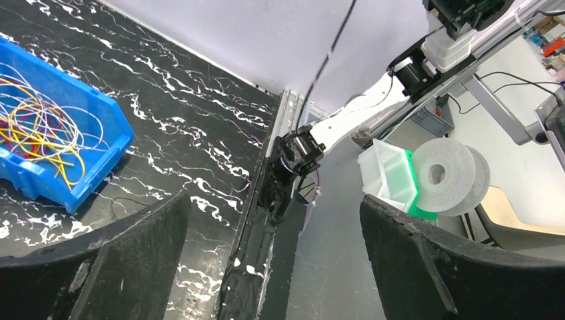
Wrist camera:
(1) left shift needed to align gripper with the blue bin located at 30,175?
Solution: Yes.
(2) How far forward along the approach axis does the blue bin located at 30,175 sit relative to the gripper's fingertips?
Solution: About 0.13 meters.
